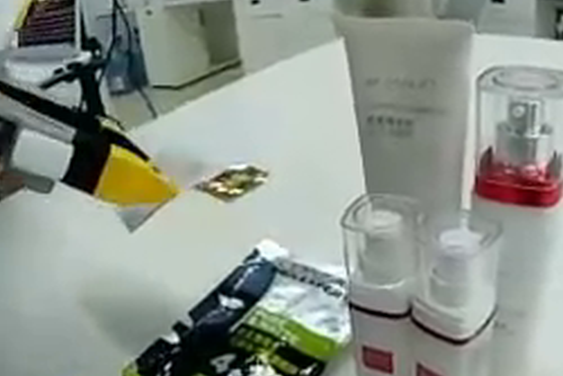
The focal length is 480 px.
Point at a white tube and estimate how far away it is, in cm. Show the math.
Pixel: (408, 64)
Endpoints: (356, 114), (467, 116)
Apparent size = √((467 - 356)² + (116 - 114)²) = 111 px
True size ≈ 5.0 cm
Depth = focal length × true size / apparent size = 480 × 5.0 / 111 = 21.6 cm
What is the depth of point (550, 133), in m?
0.18
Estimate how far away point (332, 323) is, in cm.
29.9
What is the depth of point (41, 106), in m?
0.25
